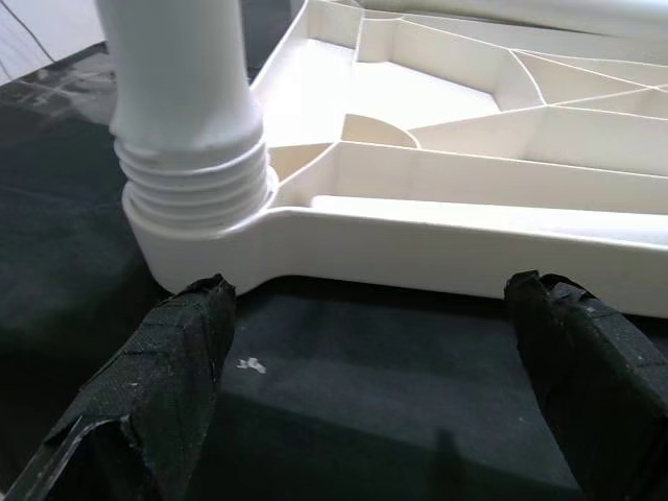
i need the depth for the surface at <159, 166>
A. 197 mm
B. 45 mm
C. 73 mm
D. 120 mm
D
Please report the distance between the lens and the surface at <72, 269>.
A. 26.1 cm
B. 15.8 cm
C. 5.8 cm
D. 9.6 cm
B
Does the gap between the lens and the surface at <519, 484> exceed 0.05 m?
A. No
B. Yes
B
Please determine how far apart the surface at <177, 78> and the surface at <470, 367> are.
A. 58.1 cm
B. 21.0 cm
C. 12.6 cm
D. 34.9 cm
C
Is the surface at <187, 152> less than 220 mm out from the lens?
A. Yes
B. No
A
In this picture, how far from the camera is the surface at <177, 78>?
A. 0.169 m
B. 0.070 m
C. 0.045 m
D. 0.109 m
D
